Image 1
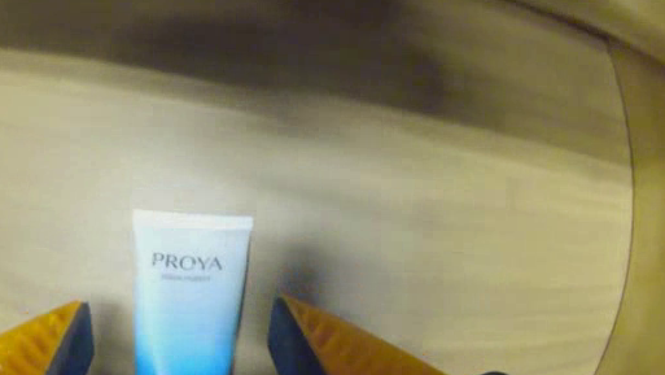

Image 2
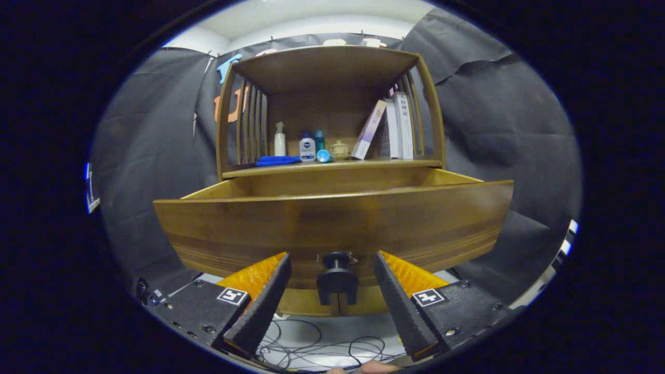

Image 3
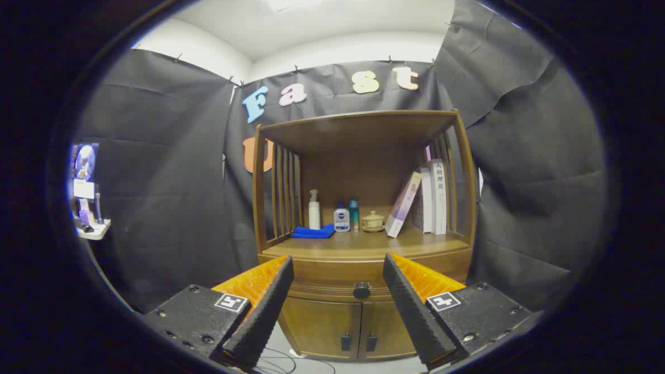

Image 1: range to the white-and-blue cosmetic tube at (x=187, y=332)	0.138 m
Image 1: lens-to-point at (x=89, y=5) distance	0.178 m
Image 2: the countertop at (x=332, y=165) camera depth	0.343 m
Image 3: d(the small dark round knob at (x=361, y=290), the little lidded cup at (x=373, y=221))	0.347 m
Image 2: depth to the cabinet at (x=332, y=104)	0.633 m
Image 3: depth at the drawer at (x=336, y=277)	0.377 m
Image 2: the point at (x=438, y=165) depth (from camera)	0.349 m
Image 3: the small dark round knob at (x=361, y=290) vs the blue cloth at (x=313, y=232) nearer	the small dark round knob
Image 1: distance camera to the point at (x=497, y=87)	0.227 m
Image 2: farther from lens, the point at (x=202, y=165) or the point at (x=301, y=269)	the point at (x=202, y=165)
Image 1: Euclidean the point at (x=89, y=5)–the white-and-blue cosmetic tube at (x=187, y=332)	0.197 m
